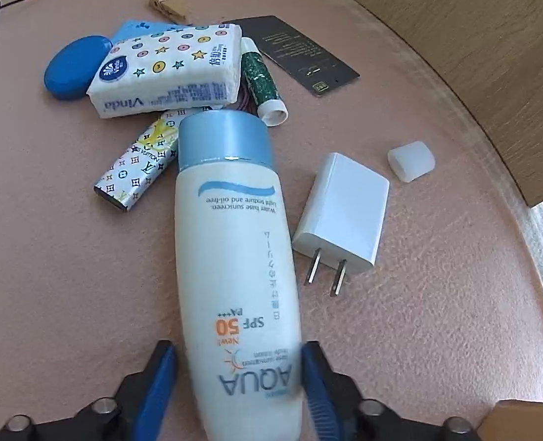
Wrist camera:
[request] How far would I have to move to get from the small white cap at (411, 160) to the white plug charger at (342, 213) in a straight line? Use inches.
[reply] 3.9
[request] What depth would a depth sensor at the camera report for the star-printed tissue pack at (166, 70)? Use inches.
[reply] 5.9
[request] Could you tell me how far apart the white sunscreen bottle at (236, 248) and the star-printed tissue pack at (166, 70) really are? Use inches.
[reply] 4.2
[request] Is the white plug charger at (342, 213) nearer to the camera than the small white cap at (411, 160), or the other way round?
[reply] white plug charger
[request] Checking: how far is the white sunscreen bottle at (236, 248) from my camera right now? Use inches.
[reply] 5.3
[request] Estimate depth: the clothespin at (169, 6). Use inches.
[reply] 8.8
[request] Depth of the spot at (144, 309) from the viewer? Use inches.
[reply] 5.7
